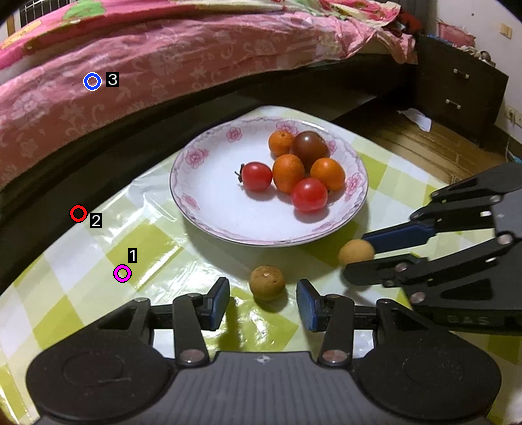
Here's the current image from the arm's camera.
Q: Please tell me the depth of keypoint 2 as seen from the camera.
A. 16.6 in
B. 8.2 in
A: B
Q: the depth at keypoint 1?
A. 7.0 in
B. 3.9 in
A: A
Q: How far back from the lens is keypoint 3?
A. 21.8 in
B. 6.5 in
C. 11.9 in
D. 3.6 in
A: B
